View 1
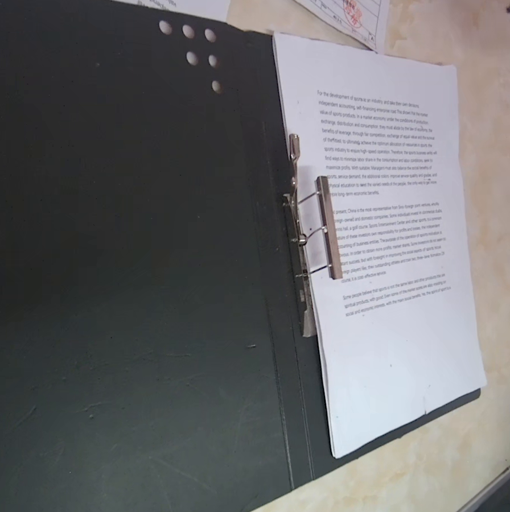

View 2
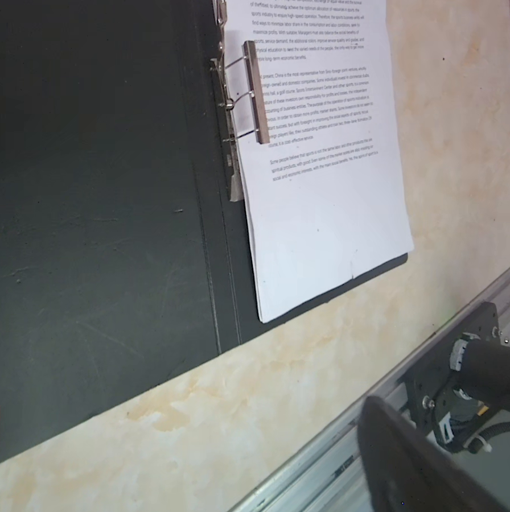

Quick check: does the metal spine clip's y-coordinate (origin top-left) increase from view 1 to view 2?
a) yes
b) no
b)
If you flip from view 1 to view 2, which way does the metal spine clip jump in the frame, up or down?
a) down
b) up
b)
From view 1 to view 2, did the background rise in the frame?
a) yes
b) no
a)
